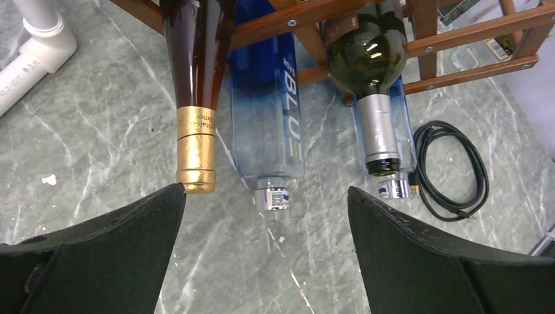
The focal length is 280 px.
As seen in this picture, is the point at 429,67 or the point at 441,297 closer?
the point at 441,297

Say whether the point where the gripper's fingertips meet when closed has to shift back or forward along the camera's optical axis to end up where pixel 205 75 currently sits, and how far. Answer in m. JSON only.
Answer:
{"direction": "forward", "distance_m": 0.064}

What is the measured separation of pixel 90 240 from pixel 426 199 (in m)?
0.46

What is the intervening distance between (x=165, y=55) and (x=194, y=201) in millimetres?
189

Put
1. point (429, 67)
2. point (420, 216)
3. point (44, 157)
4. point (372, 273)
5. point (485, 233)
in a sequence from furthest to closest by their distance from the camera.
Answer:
1. point (485, 233)
2. point (420, 216)
3. point (429, 67)
4. point (44, 157)
5. point (372, 273)

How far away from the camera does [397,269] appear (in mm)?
87

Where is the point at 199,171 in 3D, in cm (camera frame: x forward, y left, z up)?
(20.0, 5.5, -0.9)

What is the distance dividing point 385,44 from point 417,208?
287 millimetres

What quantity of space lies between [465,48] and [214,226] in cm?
57.7

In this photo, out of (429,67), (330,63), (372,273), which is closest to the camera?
(372,273)

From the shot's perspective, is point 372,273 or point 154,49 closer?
point 372,273

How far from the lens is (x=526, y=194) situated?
20.60 inches

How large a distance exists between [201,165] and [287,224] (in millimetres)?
187

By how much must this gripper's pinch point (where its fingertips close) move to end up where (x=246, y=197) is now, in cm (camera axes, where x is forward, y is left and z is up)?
(20.1, 3.1, -3.1)

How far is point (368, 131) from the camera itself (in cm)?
24.3

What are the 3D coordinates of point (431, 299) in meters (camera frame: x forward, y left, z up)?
(0.069, -0.038, -0.034)

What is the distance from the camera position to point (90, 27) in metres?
0.34

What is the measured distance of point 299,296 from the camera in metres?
0.34

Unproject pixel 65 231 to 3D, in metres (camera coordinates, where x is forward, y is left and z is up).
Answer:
(0.083, 0.063, -0.022)

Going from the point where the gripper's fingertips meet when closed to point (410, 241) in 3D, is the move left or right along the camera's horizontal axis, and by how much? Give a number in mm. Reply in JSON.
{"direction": "right", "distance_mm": 44}

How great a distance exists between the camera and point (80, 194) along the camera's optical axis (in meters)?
0.29

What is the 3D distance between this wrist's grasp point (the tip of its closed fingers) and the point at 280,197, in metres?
0.13

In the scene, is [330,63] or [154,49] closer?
[330,63]

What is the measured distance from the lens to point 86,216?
290 millimetres

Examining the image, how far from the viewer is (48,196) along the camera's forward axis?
0.930ft

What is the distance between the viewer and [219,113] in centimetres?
36.4

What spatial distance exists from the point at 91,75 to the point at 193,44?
18.9 centimetres
